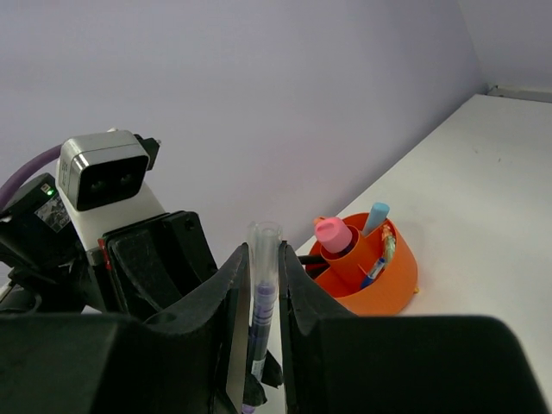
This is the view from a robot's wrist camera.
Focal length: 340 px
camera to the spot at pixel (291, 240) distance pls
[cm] 74.4
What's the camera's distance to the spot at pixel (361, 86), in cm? 64.7
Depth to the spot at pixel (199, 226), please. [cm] 23.1
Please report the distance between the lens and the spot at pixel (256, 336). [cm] 17.4
